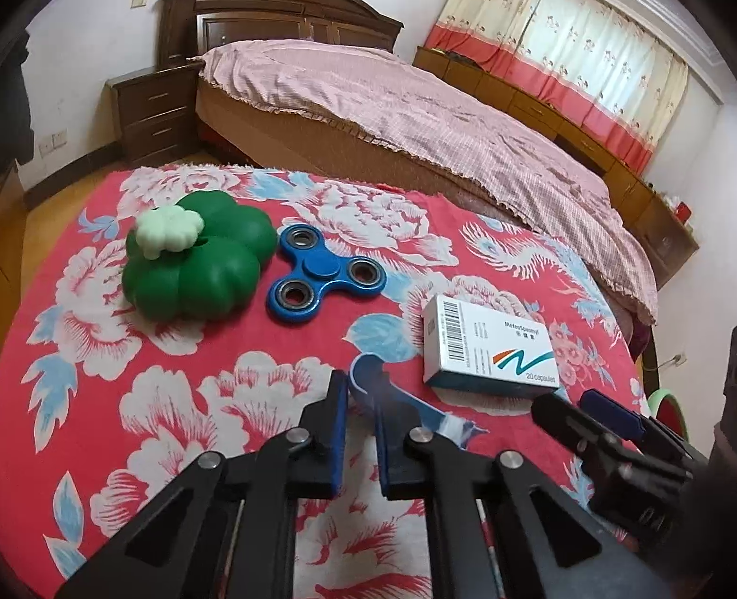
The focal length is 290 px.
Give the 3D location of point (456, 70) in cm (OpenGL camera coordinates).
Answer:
(90.0, 233.2, -218.0)

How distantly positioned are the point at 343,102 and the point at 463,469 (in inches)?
34.97

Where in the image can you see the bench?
(107, 418)

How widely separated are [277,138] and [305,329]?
0.89 m

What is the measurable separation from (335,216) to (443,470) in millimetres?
189

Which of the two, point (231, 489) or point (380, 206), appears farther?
point (380, 206)

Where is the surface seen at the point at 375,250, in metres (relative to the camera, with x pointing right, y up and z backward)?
(0.005, 0.034, -0.201)

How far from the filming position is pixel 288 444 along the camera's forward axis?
72mm

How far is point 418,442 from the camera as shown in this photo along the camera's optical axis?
75 millimetres

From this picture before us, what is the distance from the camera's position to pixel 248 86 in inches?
31.16

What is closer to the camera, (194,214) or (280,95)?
(194,214)

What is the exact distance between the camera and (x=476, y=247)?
0.24 metres

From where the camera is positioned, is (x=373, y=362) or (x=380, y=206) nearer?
(x=373, y=362)

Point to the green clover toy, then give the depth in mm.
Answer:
(197, 262), 121 mm

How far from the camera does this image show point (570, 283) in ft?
0.86

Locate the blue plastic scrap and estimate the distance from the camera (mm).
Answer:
(431, 416), 122 mm

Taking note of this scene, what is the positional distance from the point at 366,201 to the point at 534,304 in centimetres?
16.7

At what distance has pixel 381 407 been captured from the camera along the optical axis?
9.6cm

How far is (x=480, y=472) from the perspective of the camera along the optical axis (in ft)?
0.22

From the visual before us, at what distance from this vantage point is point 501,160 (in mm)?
610
